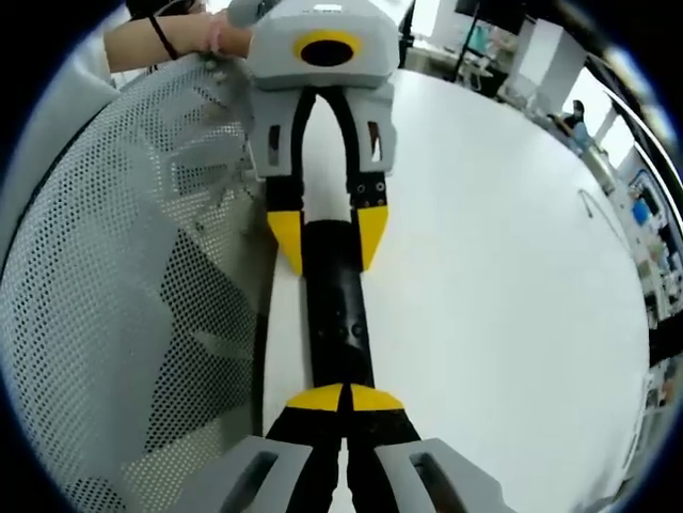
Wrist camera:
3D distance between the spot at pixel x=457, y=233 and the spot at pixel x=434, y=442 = 183mm.
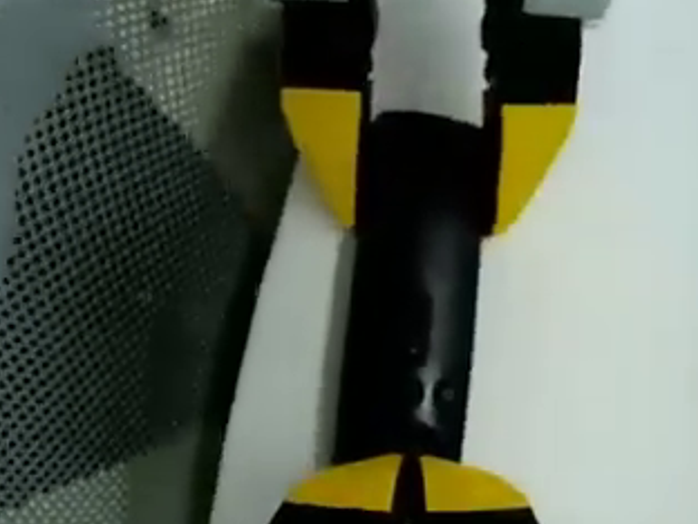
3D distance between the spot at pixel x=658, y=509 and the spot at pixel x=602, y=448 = 37mm.
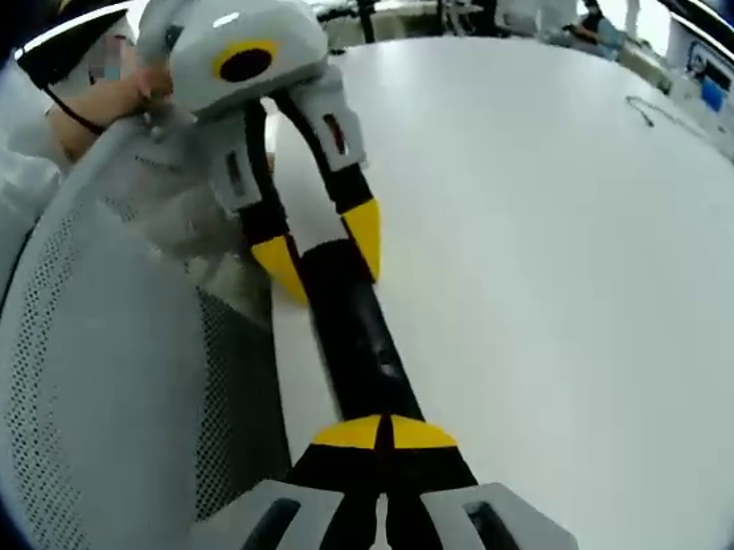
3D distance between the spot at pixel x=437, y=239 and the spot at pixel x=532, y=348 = 95mm.
